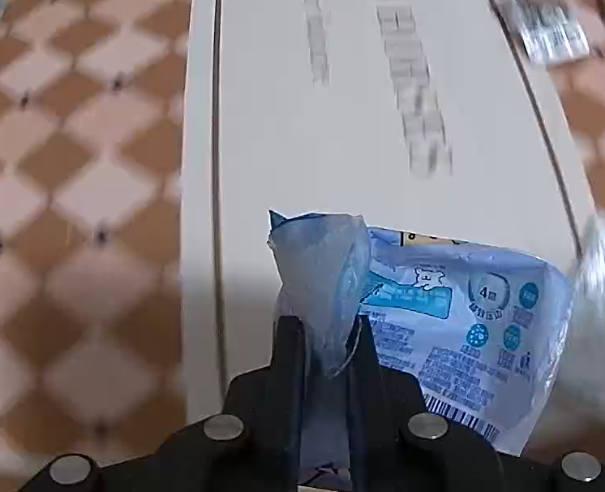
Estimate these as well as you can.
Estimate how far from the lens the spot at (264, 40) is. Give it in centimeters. around 33.5 centimeters
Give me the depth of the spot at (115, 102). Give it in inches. around 12.7 inches
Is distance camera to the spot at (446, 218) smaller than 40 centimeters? yes
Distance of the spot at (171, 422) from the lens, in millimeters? around 255 millimeters
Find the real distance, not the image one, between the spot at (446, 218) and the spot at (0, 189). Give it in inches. around 11.8 inches
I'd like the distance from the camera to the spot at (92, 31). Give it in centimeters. around 34.7 centimeters
